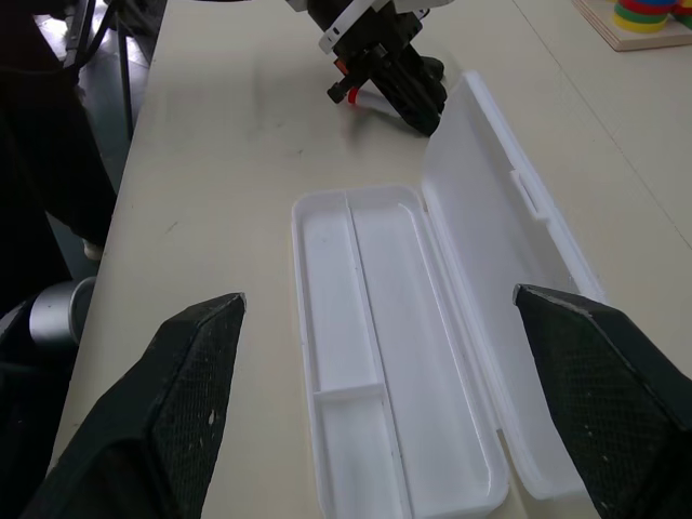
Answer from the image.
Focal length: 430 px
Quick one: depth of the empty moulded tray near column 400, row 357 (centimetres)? 24.0 cm
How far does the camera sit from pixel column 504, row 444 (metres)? 0.213 m
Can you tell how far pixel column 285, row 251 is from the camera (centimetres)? 28.8 cm
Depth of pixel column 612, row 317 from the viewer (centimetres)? 7.5 cm
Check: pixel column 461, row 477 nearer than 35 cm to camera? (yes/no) yes
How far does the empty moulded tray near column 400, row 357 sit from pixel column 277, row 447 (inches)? 3.2 in
